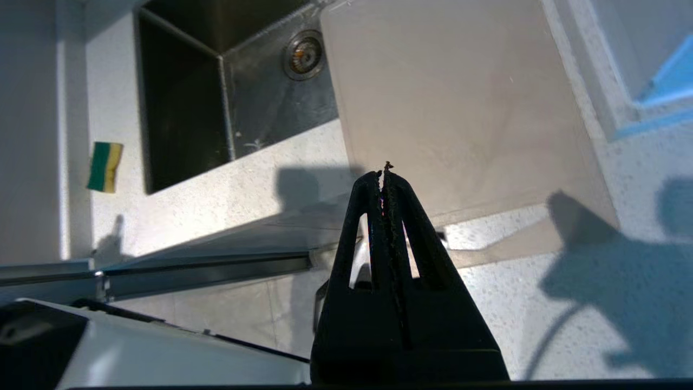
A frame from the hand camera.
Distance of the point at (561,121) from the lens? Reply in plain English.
337 mm from the camera.

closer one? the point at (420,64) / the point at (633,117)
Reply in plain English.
The point at (633,117) is nearer.

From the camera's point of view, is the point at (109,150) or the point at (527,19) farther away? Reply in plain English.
Probably the point at (109,150).

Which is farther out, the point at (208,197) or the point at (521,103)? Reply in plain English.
That would be the point at (208,197).

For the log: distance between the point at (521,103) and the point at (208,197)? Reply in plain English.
Approximately 434 mm.

